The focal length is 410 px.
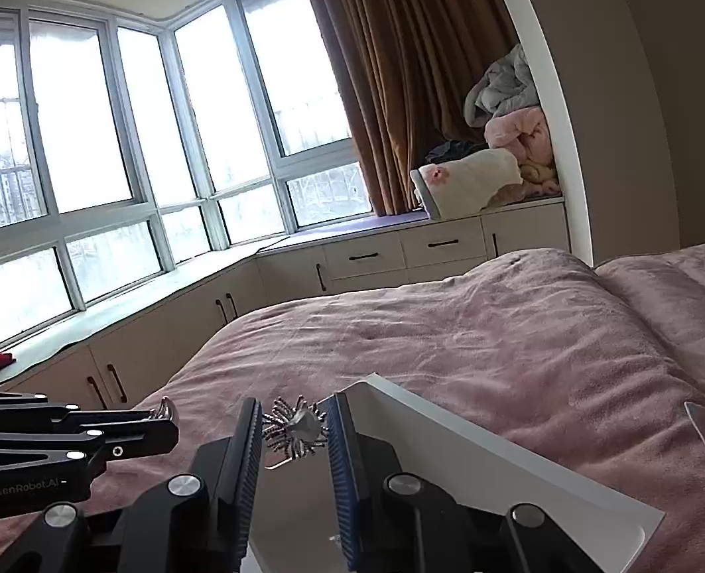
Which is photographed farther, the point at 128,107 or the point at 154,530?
the point at 128,107

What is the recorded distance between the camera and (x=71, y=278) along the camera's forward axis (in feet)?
5.029

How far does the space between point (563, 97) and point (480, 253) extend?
29.30 inches

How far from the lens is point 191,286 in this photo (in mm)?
1474

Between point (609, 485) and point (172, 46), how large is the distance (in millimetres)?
3137

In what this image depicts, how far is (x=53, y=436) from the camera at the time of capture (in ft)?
0.404

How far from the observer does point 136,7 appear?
1885mm

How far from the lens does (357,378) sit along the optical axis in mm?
573

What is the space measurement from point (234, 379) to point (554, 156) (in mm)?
1511

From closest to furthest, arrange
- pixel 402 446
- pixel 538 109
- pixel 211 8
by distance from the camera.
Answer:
pixel 402 446, pixel 538 109, pixel 211 8

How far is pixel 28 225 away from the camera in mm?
1325

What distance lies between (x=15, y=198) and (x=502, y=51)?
8.102 ft

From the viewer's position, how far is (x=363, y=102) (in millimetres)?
2028

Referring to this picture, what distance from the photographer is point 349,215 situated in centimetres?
244.0

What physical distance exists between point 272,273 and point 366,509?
6.255 ft

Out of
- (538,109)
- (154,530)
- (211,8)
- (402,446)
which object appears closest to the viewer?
(154,530)

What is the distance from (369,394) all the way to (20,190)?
5.979ft

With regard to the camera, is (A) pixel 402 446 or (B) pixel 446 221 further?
(B) pixel 446 221

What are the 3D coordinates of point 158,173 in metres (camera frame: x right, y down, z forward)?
(-1.172, -0.714, 2.242)

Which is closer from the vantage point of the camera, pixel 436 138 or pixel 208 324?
pixel 208 324

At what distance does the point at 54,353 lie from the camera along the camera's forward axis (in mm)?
877

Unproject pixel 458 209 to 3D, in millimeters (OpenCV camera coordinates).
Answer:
(438, -314, 1611)

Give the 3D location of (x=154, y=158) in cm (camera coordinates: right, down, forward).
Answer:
(-119.2, -80.6, 221.3)
